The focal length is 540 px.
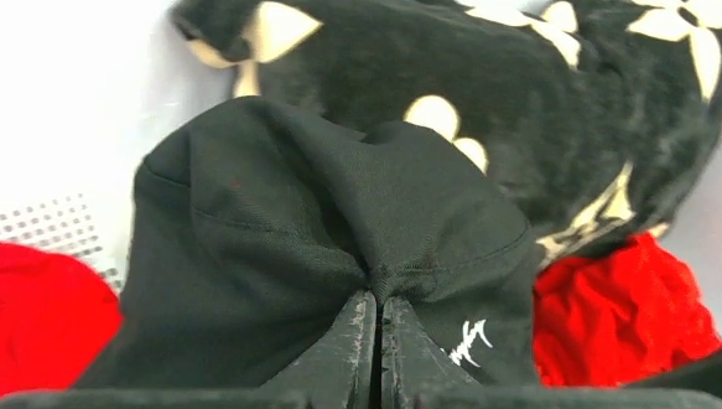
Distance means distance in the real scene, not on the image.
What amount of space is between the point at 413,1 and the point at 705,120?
0.363 metres

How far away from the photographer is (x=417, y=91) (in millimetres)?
434

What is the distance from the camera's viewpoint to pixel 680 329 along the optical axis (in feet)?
1.857

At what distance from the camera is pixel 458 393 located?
1.33 inches

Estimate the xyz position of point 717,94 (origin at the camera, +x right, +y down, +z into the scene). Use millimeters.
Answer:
(400, -123, 588)

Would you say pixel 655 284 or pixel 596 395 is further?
pixel 655 284

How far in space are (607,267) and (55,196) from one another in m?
0.553

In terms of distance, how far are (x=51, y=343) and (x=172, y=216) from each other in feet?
1.302

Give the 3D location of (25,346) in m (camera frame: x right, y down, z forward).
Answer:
(-0.292, 0.124, 0.467)

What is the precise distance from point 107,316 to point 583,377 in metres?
0.483

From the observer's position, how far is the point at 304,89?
16.92 inches

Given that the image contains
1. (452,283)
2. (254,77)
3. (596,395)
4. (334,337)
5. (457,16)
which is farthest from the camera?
(457,16)

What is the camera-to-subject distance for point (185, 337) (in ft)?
0.495

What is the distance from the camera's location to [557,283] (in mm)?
614

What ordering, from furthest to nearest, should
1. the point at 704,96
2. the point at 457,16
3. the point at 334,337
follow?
the point at 704,96 > the point at 457,16 > the point at 334,337

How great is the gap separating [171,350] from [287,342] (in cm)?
3.3

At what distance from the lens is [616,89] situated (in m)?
0.526

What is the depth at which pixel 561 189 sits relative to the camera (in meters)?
0.509

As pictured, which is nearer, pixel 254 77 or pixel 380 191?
pixel 380 191

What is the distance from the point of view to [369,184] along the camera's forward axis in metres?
0.154

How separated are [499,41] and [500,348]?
0.391 meters

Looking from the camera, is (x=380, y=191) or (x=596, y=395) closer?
(x=596, y=395)

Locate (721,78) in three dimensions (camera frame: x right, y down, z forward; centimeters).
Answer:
(40.3, -14.0, 58.6)
